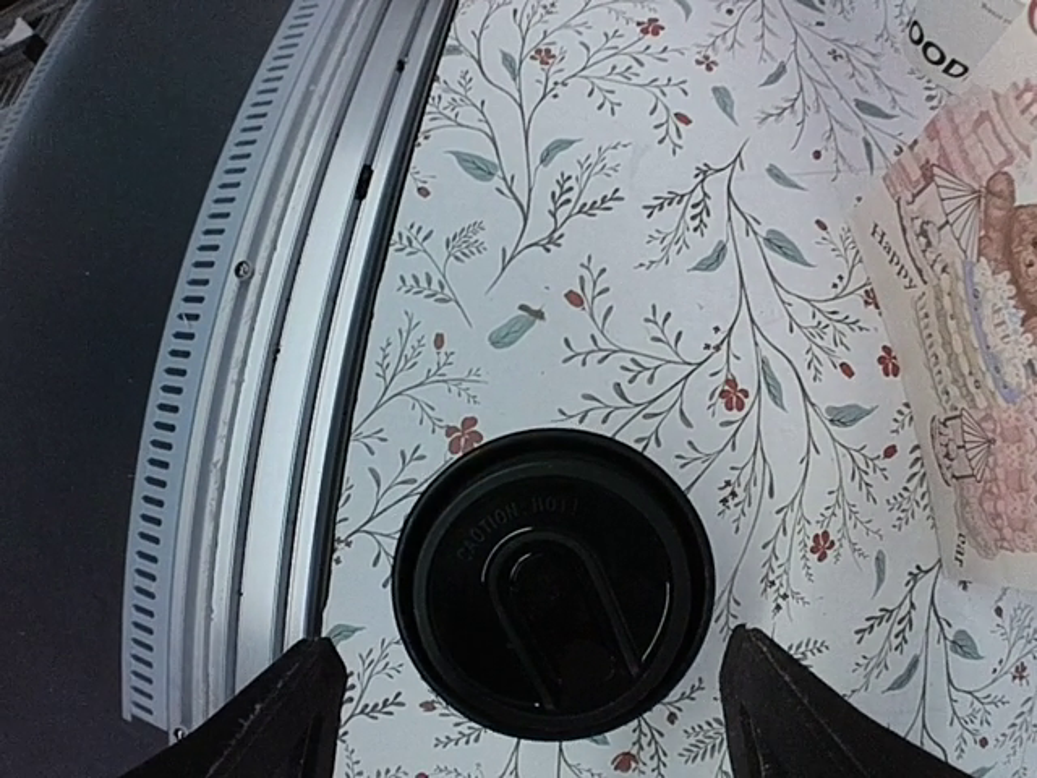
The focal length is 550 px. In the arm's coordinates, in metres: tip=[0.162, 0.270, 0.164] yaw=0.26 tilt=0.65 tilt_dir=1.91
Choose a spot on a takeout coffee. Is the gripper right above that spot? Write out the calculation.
Takeout coffee: at (554, 581)
Going straight down, the gripper lands at: (536, 627)
Error right in the image ≈ 0.004 m
Error up in the image ≈ 0.011 m
Image right, in the arm's axes = (cos(yaw), sin(yaw)) = (cos(0.26), sin(0.26)) = (0.966, 0.257)
Image up, in the arm's axes = (-sin(yaw), cos(yaw)) = (-0.257, 0.966)
Move = error right × image right + error up × image up = 0.004 × (0.966, 0.257) + 0.011 × (-0.257, 0.966) = (0.001, 0.012) m
Target = tip + move = (0.162, 0.270) + (0.001, 0.012) = (0.163, 0.282) m
Length of the move = √(0.001² + 0.012²) = 0.012 m
Lined up (within 0.02 m)? 0.012 < 0.02, so yes
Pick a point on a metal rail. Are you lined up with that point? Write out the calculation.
Metal rail: at (277, 407)
Going straight down, the gripper lands at: (536, 627)
Error right in the image ≈ -0.139 m
Error up in the image ≈ 0.079 m
Image right, in the arm's axes = (cos(yaw), sin(yaw)) = (cos(0.26), sin(0.26)) = (0.966, 0.257)
Image up, in the arm's axes = (-sin(yaw), cos(yaw)) = (-0.257, 0.966)
Move = error right × image right + error up × image up = -0.139 × (0.966, 0.257) + 0.079 × (-0.257, 0.966) = (-0.155, 0.041) m
Target = tip + move = (0.162, 0.270) + (-0.155, 0.041) = (0.007, 0.311) m
Length of the move = √((-0.155)² + 0.041²) = 0.160 m
Lined up (within 0.02 m)? 0.160 ≥ 0.02, so no
